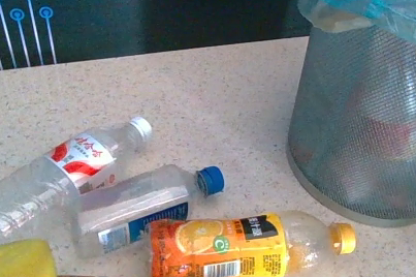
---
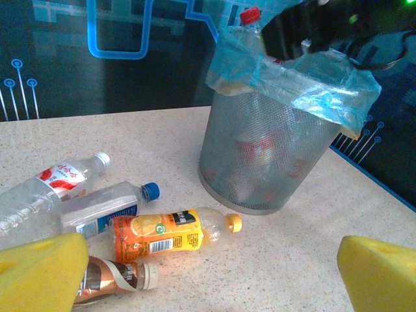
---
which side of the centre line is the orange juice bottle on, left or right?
left
